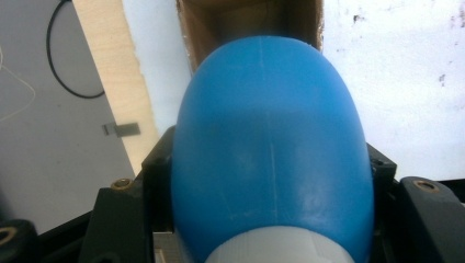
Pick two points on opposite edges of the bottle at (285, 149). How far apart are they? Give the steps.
Physical size ~ 6.1 cm
Opposite edges: (172, 149), (366, 149)
Size in the image = 366 - 172 = 194 px
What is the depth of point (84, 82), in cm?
108.2
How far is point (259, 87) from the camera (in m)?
0.07
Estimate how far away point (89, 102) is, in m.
1.12
